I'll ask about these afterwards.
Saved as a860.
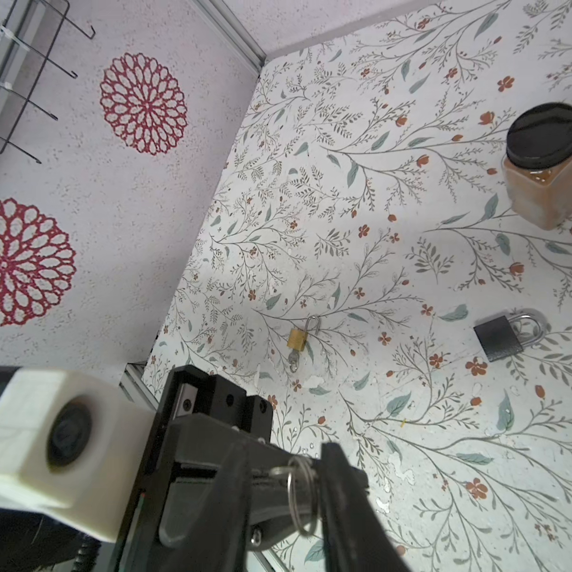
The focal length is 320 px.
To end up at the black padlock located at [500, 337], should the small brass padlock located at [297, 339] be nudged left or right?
Right
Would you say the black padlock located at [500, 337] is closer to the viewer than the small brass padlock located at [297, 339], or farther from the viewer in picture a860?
Closer
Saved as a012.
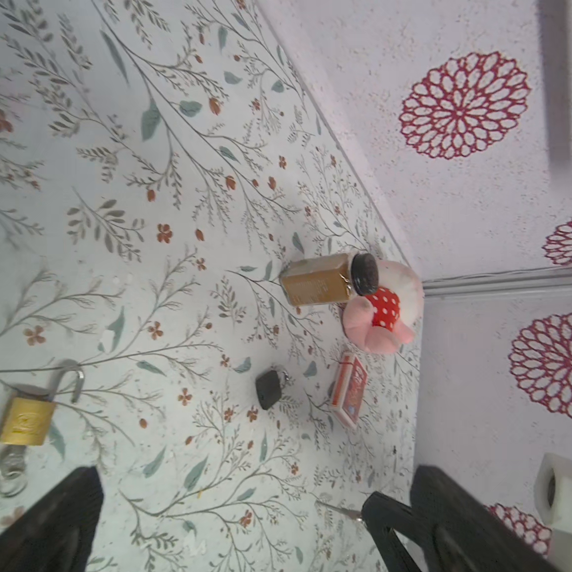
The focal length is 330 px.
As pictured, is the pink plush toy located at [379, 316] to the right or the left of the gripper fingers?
Right
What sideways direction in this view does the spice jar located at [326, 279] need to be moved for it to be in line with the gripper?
Left
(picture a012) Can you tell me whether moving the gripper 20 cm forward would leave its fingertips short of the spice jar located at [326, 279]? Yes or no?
Yes
